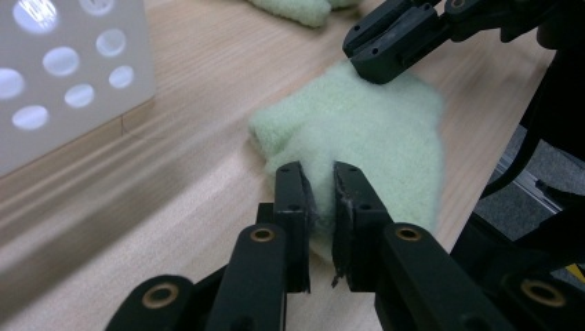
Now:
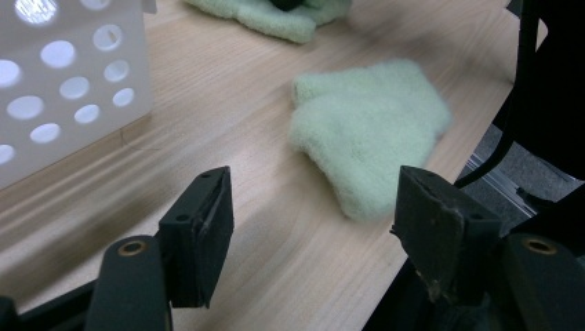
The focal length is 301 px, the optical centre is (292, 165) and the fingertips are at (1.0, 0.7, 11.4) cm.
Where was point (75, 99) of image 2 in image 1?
[63, 77]
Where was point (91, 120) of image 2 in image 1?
[86, 104]
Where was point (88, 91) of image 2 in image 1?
[80, 68]
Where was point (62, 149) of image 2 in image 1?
[54, 138]
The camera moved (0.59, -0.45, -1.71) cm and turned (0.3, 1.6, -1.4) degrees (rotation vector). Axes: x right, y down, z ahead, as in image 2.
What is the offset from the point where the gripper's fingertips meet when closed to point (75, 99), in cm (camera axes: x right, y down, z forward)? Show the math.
Same point in image 1: (63, 77)
Lens distortion: small
Without the rotation = (63, 77) rotated by (-0.3, -1.6, 1.4) degrees = (52, 71)
Disparity in y = 71 - 99 = -28 px
Pixels from centre = 71 - 165 = -94 px
Depth = (focal length × move down - pixels from centre × move ahead) / disparity = (301 × (-0.45) - (-94) × (-1.71)) / (-28) = (-135.45 - 160.74) / (-28) = -296.19 / (-28) = 10.6 cm
Right of the camera ≈ -7.8 cm
Down from the camera ≈ -2.3 cm
Offset = (right, down, depth) - fingertips = (-7.8, -2.3, 10.6) - (1.0, 0.7, 11.4) = (-8.8, -3.0, -0.8) cm
Would the fingertips close on that exact spot? no
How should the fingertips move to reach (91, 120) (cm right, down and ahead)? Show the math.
Same point in image 1: (86, 104)
Lens distortion: small
Without the rotation = (86, 104) rotated by (-0.3, -1.6, 1.4) degrees = (75, 99)
Disparity in y = 99 - 120 = -21 px
Pixels from centre = 99 - 165 = -66 px
Depth = (focal length × move down - pixels from centre × move ahead) / disparity = (301 × (-0.45) - (-66) × (-1.71)) / (-21) = (-135.45 - 112.86) / (-21) = -248.31 / (-21) = 11.8 cm
Right of the camera = (x - centre x) × depth / focal length = (91 - 292) × 11.8 / 301 = -7.9 cm
Down from the camera = (y - centre y) × depth / focal length = (120 - 165) × 11.8 / 301 = -1.8 cm
Offset = (right, down, depth) - fingertips = (-7.9, -1.8, 11.8) - (1.0, 0.7, 11.4) = (-8.9, -2.5, 0.4) cm
Would the fingertips close on that exact spot? no
